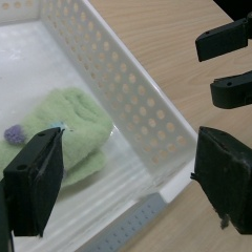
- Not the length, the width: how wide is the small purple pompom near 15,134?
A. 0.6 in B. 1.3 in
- A
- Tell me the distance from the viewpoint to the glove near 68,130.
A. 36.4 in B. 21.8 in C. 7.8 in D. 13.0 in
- C
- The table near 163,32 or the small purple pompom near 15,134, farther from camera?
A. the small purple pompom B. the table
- B
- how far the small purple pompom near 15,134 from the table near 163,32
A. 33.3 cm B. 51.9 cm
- A
